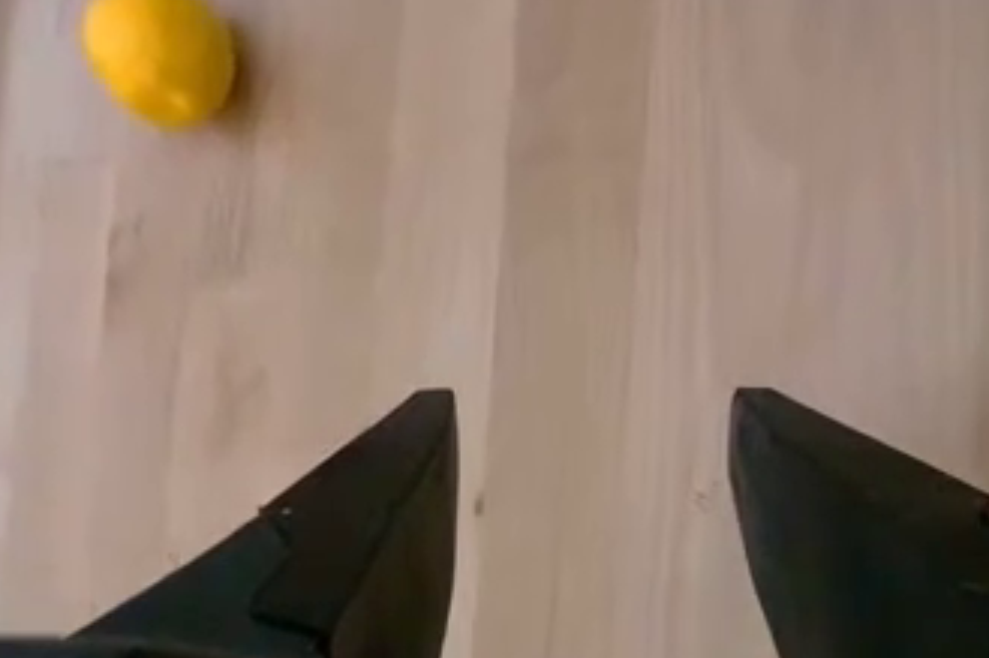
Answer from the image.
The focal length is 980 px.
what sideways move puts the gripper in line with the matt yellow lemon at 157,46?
Just about 0.135 m left.

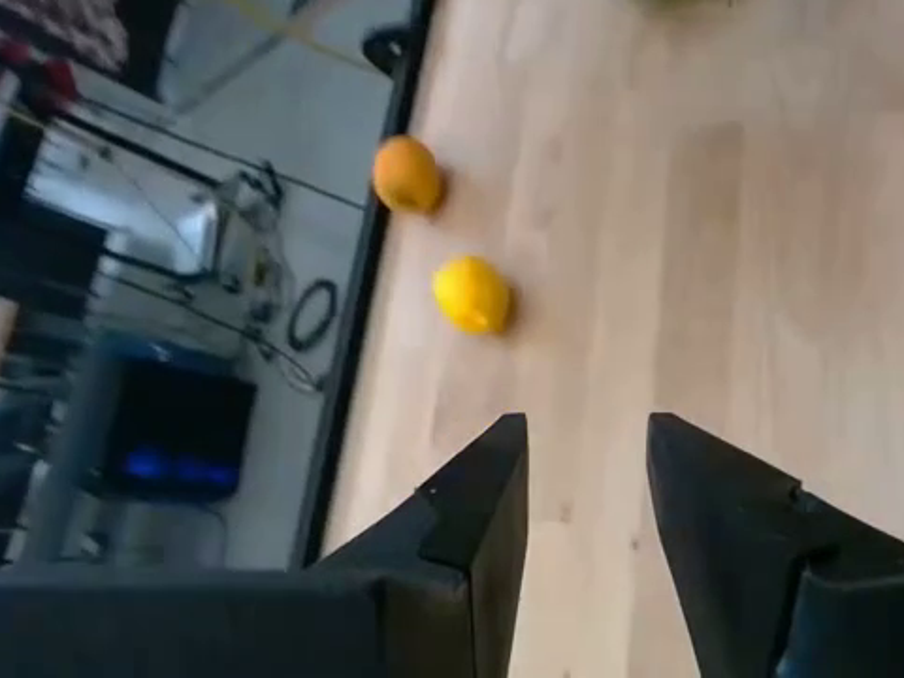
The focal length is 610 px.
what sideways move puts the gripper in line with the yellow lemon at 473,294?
Just about 0.051 m left.

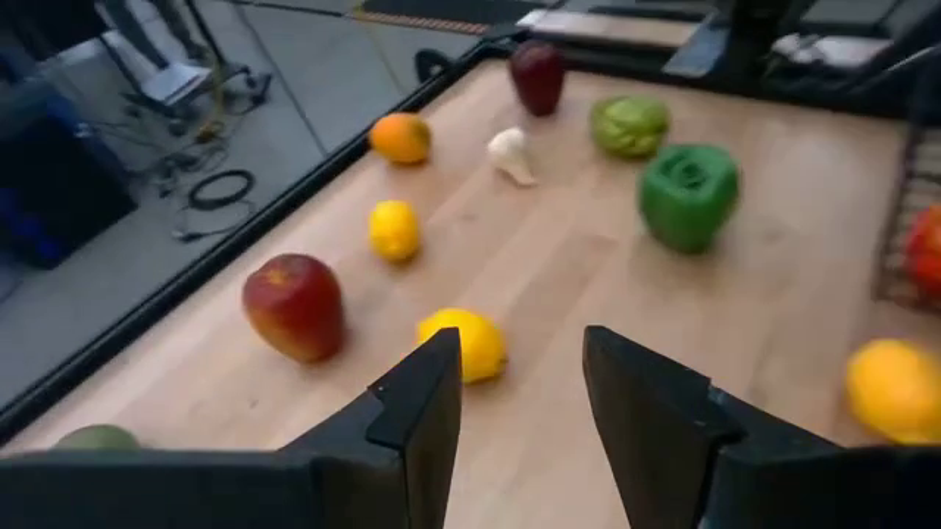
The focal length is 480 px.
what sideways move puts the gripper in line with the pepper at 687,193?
Just about 0.157 m right.

